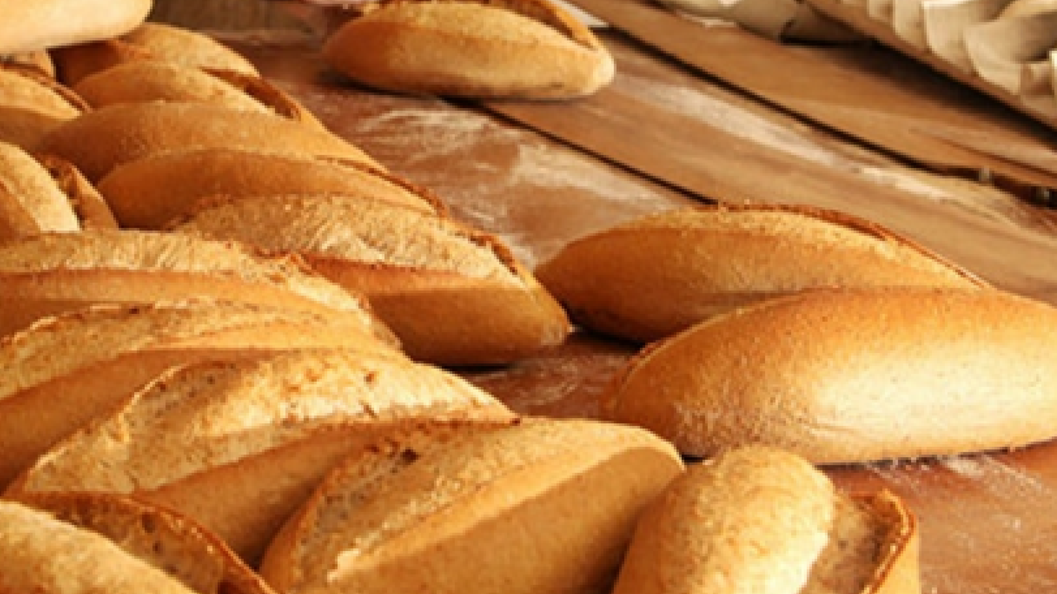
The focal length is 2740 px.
The scored bread top @ (244,414) lies at roughly 4 feet from the camera.
Pixel (952,487) sits 4 feet from the camera.
The range from the camera to the golden brown bread @ (74,386) is 4 feet.
The photo places pixel (287,451) at a depth of 4 feet.
Pixel (188,360) has a depth from the camera of 4 feet.
Along the camera's viewing axis, pixel (975,434) is 4 feet out.
